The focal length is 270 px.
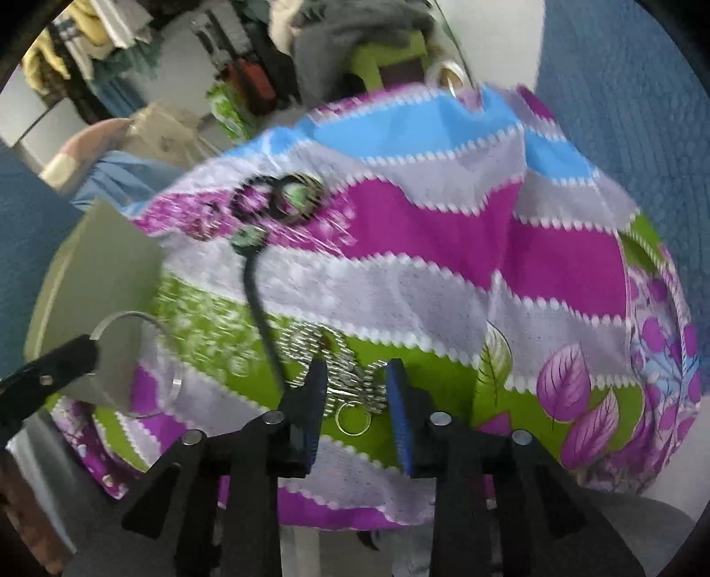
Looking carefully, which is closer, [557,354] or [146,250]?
[557,354]

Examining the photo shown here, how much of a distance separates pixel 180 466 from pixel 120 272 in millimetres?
228

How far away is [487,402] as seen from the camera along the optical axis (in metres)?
0.110

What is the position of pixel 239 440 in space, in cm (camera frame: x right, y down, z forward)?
(-3.2, 4.1, 6.5)

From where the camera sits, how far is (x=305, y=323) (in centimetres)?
17.3

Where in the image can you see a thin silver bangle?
(132,363)

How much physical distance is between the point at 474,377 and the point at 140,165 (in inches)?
27.99

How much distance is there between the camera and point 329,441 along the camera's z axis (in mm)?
134

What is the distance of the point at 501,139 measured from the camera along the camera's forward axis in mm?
150

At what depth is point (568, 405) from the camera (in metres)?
0.098

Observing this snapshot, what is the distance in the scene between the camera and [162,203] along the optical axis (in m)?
0.269

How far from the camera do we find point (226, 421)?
152 millimetres

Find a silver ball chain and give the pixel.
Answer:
(337, 373)

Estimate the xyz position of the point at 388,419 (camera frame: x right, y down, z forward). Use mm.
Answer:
(19, 64, 130)

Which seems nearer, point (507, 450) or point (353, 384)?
point (507, 450)

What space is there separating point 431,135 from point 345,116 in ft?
0.334

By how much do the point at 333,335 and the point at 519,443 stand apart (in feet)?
0.397

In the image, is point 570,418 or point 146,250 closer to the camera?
point 570,418

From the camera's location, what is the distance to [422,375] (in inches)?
5.15
